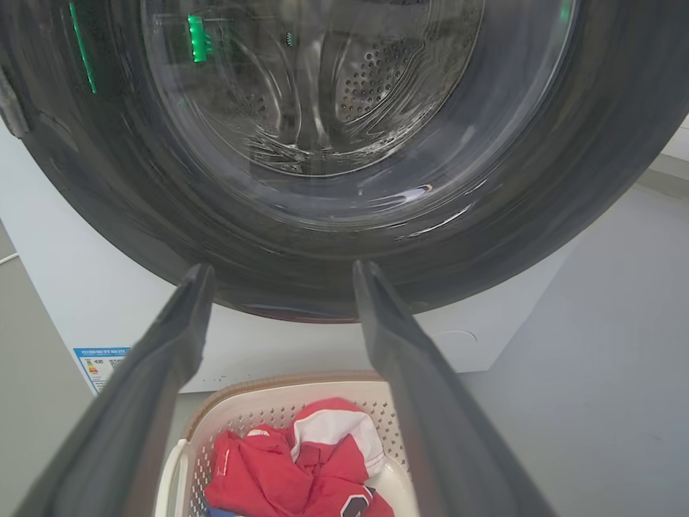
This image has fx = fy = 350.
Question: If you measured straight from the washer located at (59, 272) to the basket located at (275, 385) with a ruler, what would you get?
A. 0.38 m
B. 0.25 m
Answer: B. 0.25 m

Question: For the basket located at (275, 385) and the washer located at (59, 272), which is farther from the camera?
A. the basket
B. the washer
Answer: A. the basket

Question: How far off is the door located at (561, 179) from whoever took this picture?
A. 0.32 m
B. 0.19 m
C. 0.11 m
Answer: A. 0.32 m

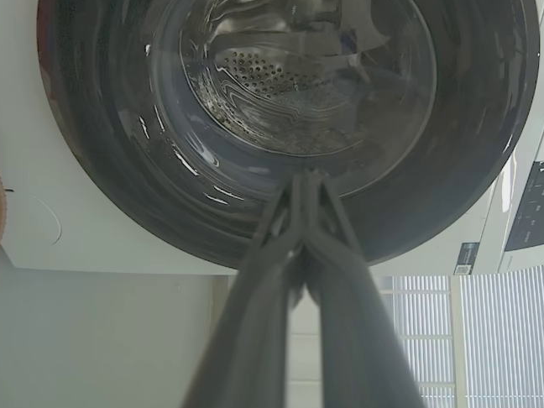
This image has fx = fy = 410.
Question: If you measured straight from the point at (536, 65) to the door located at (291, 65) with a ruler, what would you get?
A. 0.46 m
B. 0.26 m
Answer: B. 0.26 m

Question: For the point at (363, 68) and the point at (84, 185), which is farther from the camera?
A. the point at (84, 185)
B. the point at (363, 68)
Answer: A. the point at (84, 185)

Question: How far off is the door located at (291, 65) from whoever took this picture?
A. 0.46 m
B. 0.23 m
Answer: A. 0.46 m

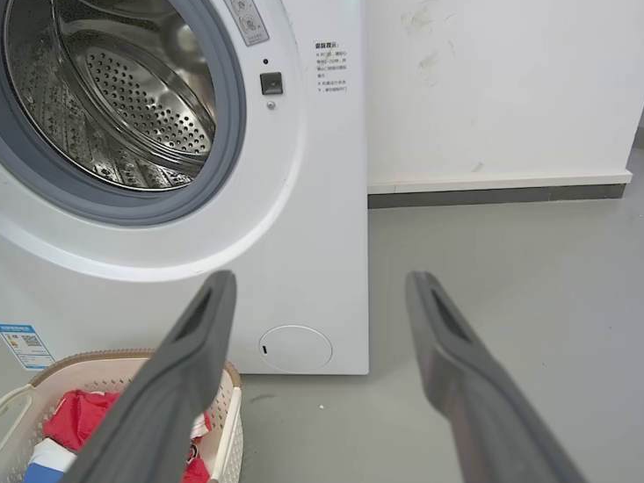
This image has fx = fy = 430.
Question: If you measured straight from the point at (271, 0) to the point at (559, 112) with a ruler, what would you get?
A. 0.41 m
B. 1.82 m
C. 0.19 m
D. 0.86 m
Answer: D. 0.86 m

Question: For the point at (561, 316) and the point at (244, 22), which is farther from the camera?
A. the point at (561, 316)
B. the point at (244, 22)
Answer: A. the point at (561, 316)

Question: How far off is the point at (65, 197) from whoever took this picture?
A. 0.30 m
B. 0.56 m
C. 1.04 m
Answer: B. 0.56 m

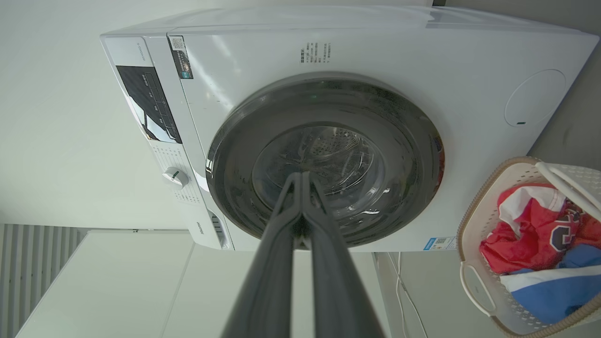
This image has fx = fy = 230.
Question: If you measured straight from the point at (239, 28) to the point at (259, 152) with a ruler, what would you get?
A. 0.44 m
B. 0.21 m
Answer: B. 0.21 m

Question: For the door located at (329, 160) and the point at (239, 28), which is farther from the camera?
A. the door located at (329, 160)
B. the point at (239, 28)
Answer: A. the door located at (329, 160)

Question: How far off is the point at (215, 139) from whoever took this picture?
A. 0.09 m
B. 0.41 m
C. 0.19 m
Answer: B. 0.41 m

